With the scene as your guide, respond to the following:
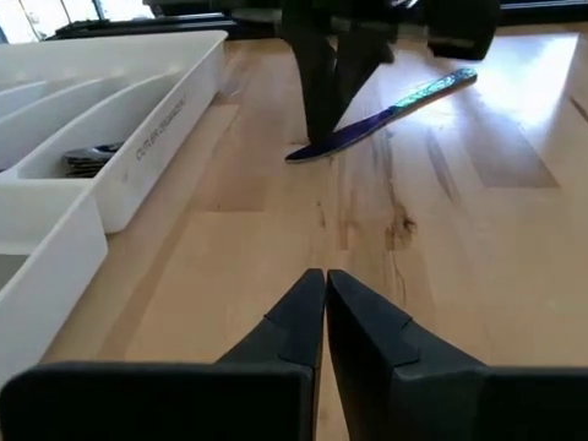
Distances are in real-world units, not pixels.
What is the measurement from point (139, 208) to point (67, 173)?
0.048 meters

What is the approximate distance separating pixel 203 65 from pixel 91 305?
0.765ft

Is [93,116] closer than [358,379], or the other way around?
[358,379]

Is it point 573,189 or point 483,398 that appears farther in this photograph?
point 573,189

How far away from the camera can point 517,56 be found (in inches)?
17.23

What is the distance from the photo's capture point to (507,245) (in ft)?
0.678

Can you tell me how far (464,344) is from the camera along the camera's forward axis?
0.531ft

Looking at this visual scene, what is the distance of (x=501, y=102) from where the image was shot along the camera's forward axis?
0.346 m

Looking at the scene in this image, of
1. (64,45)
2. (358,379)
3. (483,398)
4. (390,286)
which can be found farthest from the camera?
(64,45)

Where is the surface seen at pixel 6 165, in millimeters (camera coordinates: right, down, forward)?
(-195, -37, 263)

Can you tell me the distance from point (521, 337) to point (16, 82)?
0.520 metres

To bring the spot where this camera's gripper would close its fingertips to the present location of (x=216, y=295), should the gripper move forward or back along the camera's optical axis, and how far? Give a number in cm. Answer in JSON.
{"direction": "forward", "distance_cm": 7.9}

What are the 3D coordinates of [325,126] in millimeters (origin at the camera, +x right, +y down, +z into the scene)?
(22, -66, 281)

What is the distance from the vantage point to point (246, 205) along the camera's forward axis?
0.246 metres

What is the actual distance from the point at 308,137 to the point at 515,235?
0.543 feet

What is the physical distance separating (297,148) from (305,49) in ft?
0.231

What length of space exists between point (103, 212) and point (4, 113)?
22.6cm

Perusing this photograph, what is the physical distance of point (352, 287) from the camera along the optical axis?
93 millimetres

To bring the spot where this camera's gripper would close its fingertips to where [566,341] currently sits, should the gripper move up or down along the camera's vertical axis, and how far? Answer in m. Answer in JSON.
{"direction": "down", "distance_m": 0.029}

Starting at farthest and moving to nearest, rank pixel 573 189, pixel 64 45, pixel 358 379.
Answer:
pixel 64 45
pixel 573 189
pixel 358 379

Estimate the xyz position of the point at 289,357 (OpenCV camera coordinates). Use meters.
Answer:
(-0.001, 0.021, 0.061)

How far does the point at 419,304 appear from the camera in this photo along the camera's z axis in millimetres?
179

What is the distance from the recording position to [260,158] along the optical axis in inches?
11.51

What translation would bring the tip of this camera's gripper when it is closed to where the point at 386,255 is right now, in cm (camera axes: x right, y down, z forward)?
(4.0, -0.2, 9.5)

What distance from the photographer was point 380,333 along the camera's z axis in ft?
0.227

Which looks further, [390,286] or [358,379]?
[390,286]

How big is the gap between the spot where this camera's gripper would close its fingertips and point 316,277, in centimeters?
1.1
